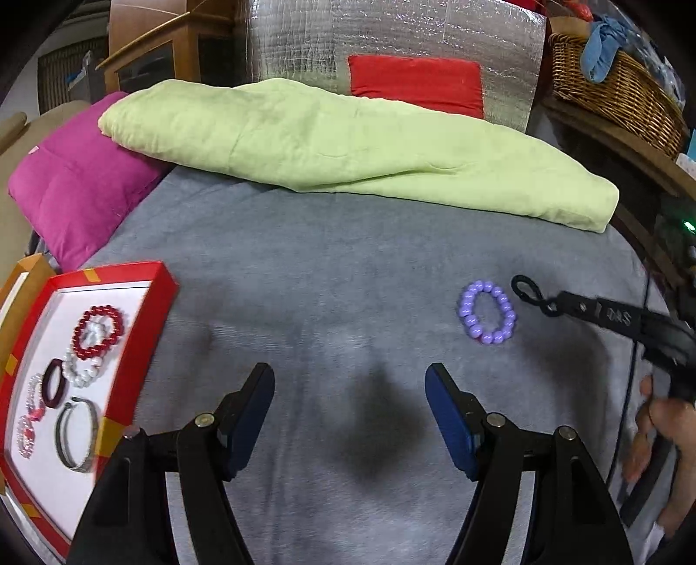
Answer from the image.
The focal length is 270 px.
camera range to the grey blanket near <326, 304> ... 7.9 inches.
Euclidean distance the red tray near <150, 330> to the surface at <452, 392> ... 7.8 inches.
camera distance the red cushion near <416, 85> minus the folded light-green blanket near <348, 148> ... 10.9 inches.
the surface at <291, 203> or the red tray near <150, 330> farther away ... The surface at <291, 203>.
distant one of the surface at <330, 377>, the surface at <452, 392> ... The surface at <330, 377>.
the surface at <140, 315> observed depth ... 5.7 inches.
distance from camera to the surface at <240, 392> ... 3.5 inches.
the surface at <147, 372> depth estimate ... 6.0 inches.
